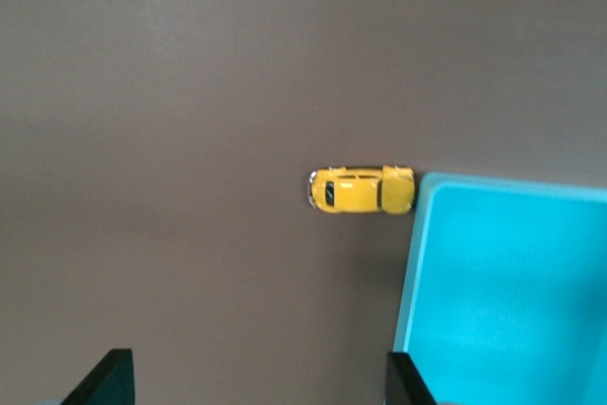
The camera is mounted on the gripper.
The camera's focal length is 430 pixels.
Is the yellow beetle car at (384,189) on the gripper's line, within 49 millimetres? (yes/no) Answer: no
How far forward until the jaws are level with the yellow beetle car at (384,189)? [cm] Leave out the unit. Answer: 27.6
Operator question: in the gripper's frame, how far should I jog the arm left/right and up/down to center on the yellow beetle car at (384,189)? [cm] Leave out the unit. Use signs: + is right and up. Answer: 10.6, 4.4
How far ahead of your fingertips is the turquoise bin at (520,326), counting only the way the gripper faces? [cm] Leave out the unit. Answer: 30.0
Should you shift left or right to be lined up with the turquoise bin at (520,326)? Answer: right
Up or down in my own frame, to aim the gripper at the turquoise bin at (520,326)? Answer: down
